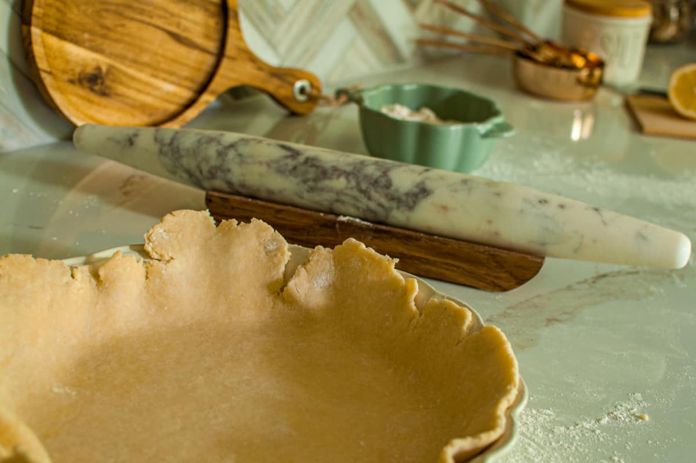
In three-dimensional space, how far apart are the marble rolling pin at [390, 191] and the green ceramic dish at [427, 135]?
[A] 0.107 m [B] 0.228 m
[A] 0.107 m
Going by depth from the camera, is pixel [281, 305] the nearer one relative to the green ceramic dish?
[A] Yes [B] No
[A] Yes
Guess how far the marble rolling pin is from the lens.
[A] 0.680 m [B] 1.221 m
[A] 0.680 m
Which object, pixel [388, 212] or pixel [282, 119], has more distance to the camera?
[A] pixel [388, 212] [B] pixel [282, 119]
[B] pixel [282, 119]
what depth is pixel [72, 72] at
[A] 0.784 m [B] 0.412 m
[A] 0.784 m
